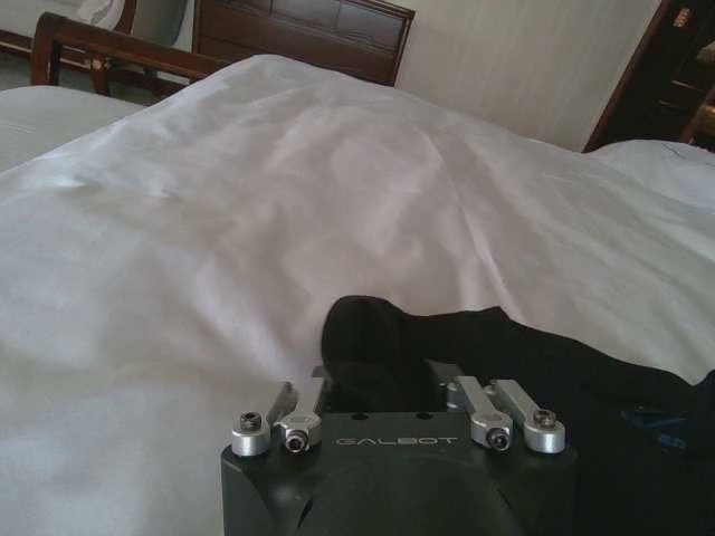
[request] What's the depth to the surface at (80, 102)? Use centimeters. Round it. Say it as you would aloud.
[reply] one hundred centimetres
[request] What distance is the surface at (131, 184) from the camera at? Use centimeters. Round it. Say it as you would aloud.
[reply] thirty-four centimetres
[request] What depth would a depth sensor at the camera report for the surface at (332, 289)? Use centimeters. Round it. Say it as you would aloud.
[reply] twenty-eight centimetres
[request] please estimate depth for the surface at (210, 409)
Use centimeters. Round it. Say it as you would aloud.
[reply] nineteen centimetres
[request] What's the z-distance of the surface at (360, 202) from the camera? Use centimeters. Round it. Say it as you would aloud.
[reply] forty-three centimetres
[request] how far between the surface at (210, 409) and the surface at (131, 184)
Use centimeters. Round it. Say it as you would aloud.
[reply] twenty-three centimetres
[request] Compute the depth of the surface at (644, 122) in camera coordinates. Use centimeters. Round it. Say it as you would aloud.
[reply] two hundred ninety-nine centimetres
